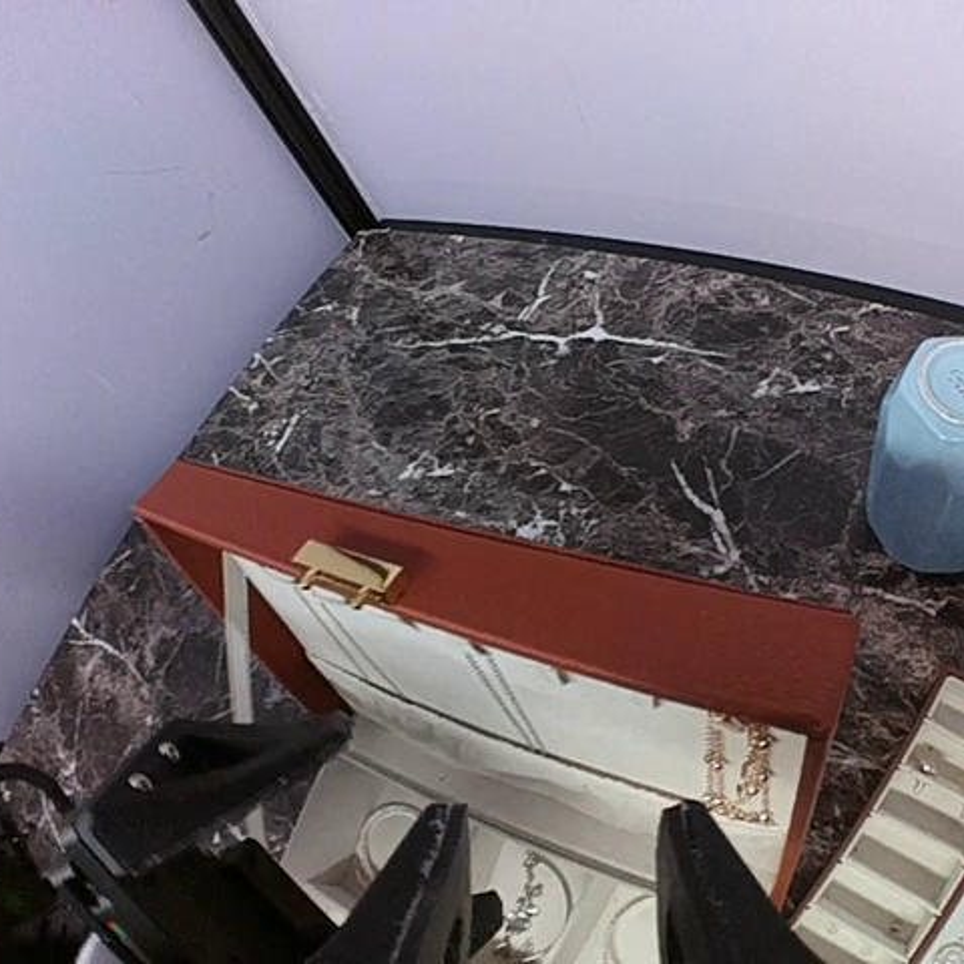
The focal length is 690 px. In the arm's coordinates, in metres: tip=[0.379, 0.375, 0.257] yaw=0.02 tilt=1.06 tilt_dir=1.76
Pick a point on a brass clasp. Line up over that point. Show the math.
Brass clasp: at (344, 573)
Spot straight below the gripper: (718, 866)
Gap right in the image ≈ -0.062 m
Gap up in the image ≈ 0.063 m
Image right, in the arm's axes = (cos(yaw), sin(yaw)) = (cos(0.02), sin(0.02)) = (1.000, 0.020)
Image up, in the arm's axes = (-sin(yaw), cos(yaw)) = (-0.020, 1.000)
Move = gap right · image right + gap up · image up = -0.062 · (1.000, 0.020) + 0.063 · (-0.020, 1.000) = (-0.063, 0.062) m
New position = tip + move = (0.379, 0.375) + (-0.063, 0.062) = (0.316, 0.437) m
Distance to move = √((-0.063)² + 0.062²) = 0.088 m
Already lined up (within 0.02 m)? 0.088 ≥ 0.02, so no
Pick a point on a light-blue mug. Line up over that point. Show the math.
Light-blue mug: at (952, 458)
Spot straight below the gripper: (718, 866)
Gap right in the image ≈ 0.126 m
Gap up in the image ≈ 0.142 m
Image right, in the arm's axes = (cos(yaw), sin(yaw)) = (cos(0.02), sin(0.02)) = (1.000, 0.020)
Image up, in the arm's axes = (-sin(yaw), cos(yaw)) = (-0.020, 1.000)
Move = gap right · image right + gap up · image up = 0.126 · (1.000, 0.020) + 0.142 · (-0.020, 1.000) = (0.123, 0.145) m
New position = tip + move = (0.379, 0.375) + (0.123, 0.145) = (0.502, 0.520) m
Distance to move = √(0.123² + 0.145²) = 0.190 m
Already lined up (within 0.02 m)? 0.190 ≥ 0.02, so no
